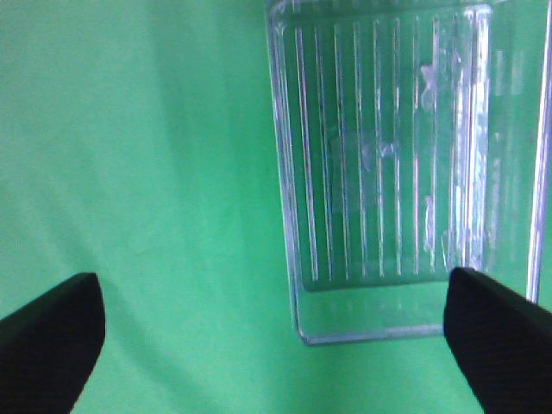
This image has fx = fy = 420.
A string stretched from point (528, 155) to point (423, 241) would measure 8.2 centimetres.
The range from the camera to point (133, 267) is 27.6 centimetres.
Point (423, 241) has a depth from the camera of 27.5 centimetres.
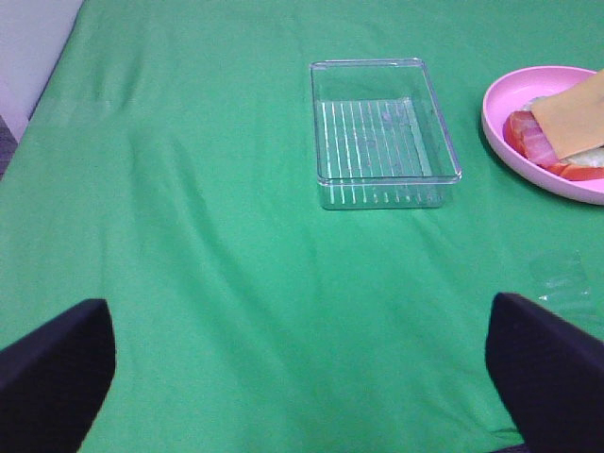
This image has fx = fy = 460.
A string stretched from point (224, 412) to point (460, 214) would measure 28.2 centimetres.
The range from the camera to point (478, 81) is 60.0 centimetres.
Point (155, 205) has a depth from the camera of 46.6 centimetres.
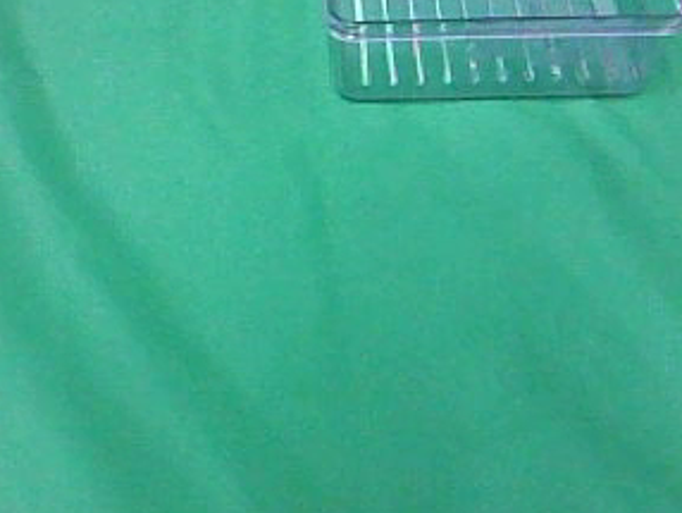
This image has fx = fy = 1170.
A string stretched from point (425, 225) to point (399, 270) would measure 2.2 centimetres.
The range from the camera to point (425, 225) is 43.1 centimetres.
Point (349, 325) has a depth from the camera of 40.8 centimetres.
